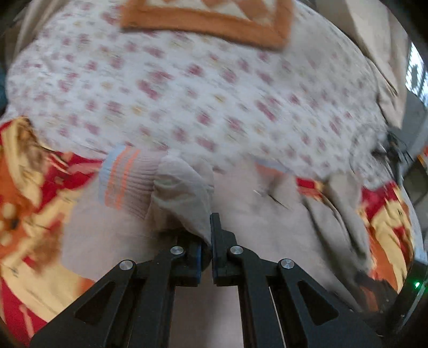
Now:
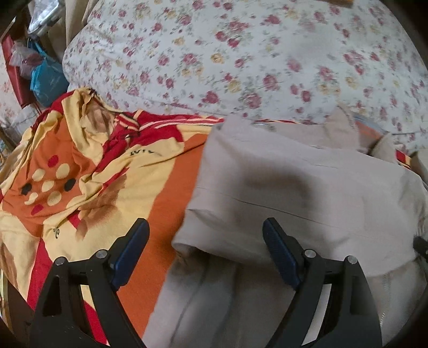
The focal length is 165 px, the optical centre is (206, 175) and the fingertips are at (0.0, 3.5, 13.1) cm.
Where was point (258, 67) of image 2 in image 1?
[171, 120]
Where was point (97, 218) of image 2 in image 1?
[48, 260]
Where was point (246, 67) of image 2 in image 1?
[161, 120]
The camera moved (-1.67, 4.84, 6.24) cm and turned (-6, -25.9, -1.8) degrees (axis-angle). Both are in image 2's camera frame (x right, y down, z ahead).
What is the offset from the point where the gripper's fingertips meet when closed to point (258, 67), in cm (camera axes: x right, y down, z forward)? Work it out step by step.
In image 1: (171, 120)
Lens distortion: too large to triangulate
Depth by eye ~ 23.6 cm
Right of the camera ~ 9.2 cm
Down from the camera ~ -19.0 cm
From the fingertips = (right, down, depth) - fingertips = (9.2, -19.0, 23.6) - (0.0, 3.5, 13.1) = (9.2, -22.5, 10.5) cm
Between the fingers? no
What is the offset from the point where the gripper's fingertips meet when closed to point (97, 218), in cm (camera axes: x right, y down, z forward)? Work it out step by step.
In image 1: (48, 260)
Lens distortion: too large to triangulate
Depth by eye ~ 17.8 cm
Right of the camera ~ -14.3 cm
Down from the camera ~ 5.7 cm
From the fingertips = (right, down, depth) - fingertips = (-14.3, 5.7, 17.8) - (0.0, 3.5, 13.1) = (-14.3, 2.2, 4.7) cm
Between the fingers? no
